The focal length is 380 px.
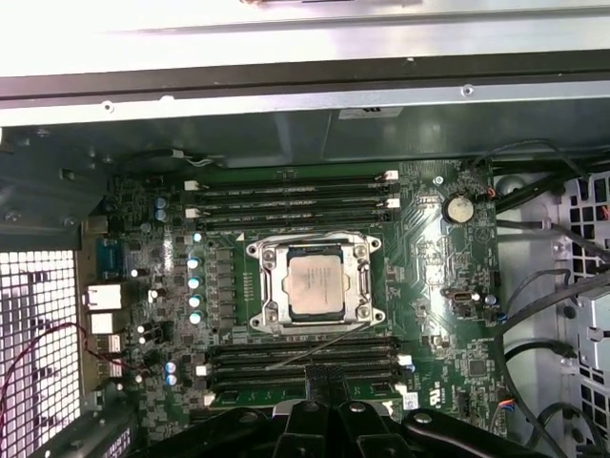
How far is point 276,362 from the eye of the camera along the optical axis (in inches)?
11.27

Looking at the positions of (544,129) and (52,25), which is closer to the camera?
(544,129)

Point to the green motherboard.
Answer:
[438,259]

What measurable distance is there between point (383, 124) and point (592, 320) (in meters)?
0.161

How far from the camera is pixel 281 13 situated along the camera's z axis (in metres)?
0.318

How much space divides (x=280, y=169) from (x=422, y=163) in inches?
4.34

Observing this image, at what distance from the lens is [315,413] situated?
0.108 metres

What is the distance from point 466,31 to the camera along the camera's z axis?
0.317 m

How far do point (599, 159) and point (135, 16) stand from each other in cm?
38.0

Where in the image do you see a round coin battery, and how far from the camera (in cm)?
(459, 206), 28.7 cm

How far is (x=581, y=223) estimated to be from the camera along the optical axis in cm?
28.6

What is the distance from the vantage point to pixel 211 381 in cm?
27.5

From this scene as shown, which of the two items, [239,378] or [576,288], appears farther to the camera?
[239,378]

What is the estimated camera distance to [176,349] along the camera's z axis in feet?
0.948

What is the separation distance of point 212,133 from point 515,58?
14.4 cm

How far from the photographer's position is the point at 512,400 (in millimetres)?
273

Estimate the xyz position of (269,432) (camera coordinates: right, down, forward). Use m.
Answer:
(-0.010, 0.056, 0.106)

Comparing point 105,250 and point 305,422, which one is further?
point 105,250

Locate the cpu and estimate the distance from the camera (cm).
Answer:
(314, 284), 28.3 cm

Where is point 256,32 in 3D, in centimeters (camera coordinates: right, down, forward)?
(-3.9, -16.9, 31.8)
